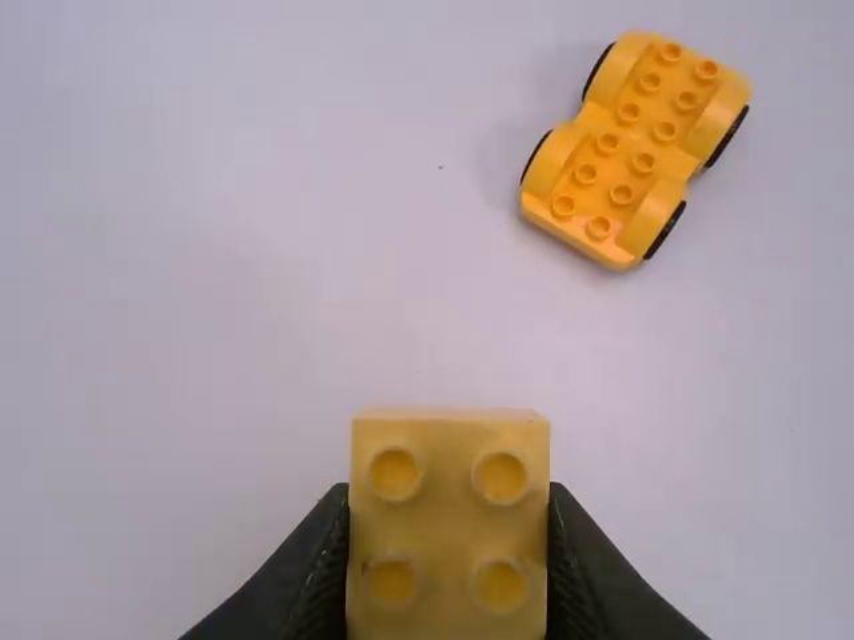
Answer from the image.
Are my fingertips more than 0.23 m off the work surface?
no
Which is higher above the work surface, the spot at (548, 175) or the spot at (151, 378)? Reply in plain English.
It's the spot at (548, 175).
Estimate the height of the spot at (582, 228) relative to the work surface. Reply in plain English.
Its height is 0.018 m.
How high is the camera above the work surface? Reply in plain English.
It's 0.214 m up.
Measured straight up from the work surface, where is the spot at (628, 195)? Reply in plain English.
Its height is 0.021 m.
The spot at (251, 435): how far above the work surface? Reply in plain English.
It's 0.000 m up.
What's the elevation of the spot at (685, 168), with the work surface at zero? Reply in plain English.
Its height is 0.023 m.
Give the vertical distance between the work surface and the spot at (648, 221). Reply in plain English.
Its height is 0.030 m.
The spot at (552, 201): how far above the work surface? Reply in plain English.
It's 0.019 m up.
